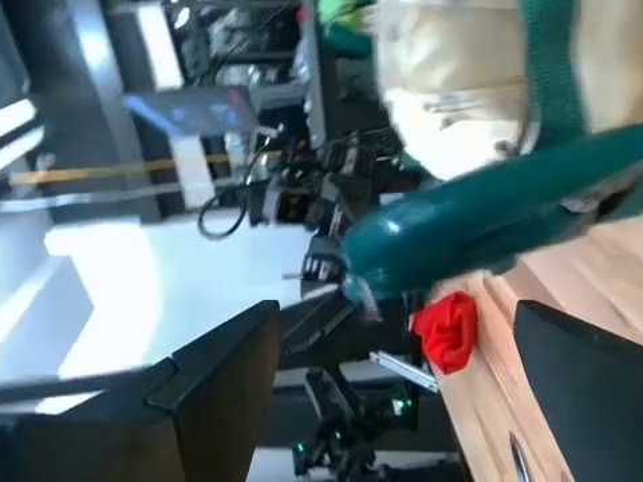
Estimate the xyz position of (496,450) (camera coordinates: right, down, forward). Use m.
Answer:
(0.219, 0.263, 0.521)

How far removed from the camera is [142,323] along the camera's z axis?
396.0 centimetres

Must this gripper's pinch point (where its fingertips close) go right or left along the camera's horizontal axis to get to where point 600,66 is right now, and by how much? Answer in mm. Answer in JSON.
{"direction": "right", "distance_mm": 67}

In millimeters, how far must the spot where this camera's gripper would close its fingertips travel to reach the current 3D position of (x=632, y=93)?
104

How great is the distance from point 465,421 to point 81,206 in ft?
13.399

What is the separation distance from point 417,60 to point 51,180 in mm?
4000

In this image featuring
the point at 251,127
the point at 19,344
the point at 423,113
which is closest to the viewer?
the point at 423,113

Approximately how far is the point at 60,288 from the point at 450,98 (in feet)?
13.038

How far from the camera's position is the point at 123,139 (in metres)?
3.551

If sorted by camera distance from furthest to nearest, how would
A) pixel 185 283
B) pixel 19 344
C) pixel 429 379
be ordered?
1. pixel 185 283
2. pixel 19 344
3. pixel 429 379

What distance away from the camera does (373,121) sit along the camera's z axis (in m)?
1.227

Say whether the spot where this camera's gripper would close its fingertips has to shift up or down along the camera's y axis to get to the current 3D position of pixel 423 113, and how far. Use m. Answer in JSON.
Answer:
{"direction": "up", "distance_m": 0.100}

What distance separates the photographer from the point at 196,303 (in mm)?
4133

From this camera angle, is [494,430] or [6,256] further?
[6,256]

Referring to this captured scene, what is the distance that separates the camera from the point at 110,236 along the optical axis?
404.5cm

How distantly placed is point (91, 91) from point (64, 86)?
6.95 inches

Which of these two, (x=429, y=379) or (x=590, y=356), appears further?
(x=429, y=379)

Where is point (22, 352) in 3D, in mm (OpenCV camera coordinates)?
(-2007, 755, 3126)

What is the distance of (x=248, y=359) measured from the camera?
0.084 metres

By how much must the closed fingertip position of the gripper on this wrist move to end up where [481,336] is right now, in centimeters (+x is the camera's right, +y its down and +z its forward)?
(18.4, 10.3, 43.1)

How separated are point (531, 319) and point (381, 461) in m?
0.938

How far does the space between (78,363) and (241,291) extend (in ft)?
4.611

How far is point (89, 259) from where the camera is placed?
3971 millimetres

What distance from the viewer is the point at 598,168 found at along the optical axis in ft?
0.377

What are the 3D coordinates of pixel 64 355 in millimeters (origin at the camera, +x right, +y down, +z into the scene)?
(-1918, 864, 3460)

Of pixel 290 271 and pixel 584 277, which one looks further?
pixel 290 271

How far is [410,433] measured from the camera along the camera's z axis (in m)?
1.030
